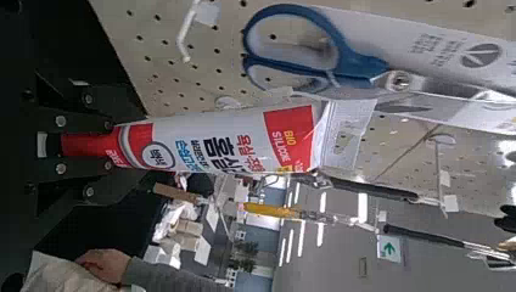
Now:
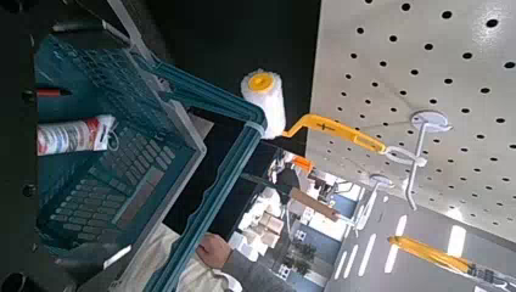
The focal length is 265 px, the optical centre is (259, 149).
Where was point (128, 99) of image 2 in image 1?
out of view
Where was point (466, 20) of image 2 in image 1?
[200, 26]
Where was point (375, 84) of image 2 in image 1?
[180, 81]
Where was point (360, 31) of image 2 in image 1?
[142, 39]
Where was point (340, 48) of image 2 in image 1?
[136, 54]
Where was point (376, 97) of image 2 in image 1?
[186, 92]
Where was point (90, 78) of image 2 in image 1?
out of view
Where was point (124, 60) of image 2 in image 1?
out of view
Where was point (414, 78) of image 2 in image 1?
[200, 72]
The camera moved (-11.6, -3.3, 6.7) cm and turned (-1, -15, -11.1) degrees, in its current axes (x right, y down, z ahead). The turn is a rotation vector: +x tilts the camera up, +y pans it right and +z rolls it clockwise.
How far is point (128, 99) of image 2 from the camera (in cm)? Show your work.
Match in image 1: out of view, so can't triangulate
Depth by eye ~ 32.5 cm
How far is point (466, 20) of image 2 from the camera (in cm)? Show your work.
Match in image 1: (200, 26)
Lens distortion: small
Corrected for the turn = (200, 26) rotated by (1, 15, 11.1) degrees = (295, 19)
Disparity in x = 295 - 466 = -171 px
Pixels from centre = 295 - 259 = 36 px
Depth = (focal length * move right - pixels from centre * move ahead) / disparity = (265 * (-11.6) - 36 * 6.7) / (-171) = (-3074 - 241.2) / (-171) = -3315.2 / (-171) = 19.4 cm
